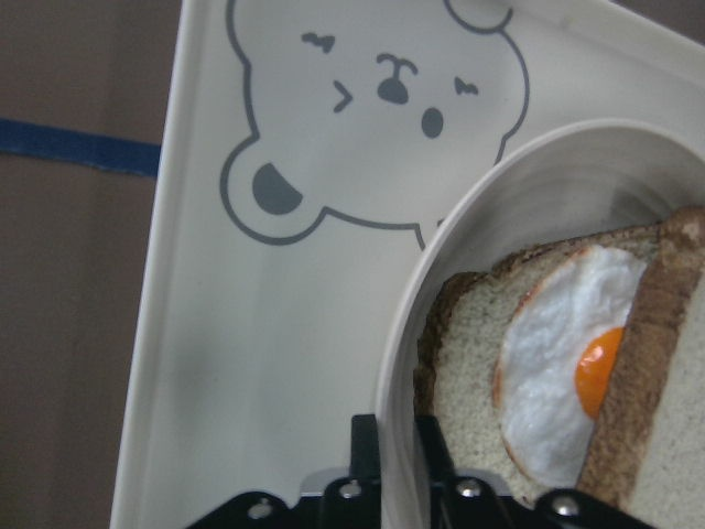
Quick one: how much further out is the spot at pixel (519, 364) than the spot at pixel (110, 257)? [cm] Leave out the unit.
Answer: 2.8
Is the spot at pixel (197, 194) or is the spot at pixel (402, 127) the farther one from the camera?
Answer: spot at pixel (402, 127)
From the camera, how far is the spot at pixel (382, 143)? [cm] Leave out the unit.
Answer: 18.1
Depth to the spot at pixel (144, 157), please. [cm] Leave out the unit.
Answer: 15.4
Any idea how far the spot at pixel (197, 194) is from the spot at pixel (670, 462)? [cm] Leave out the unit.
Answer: 17.3
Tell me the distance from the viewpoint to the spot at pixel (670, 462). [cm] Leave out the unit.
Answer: 16.4
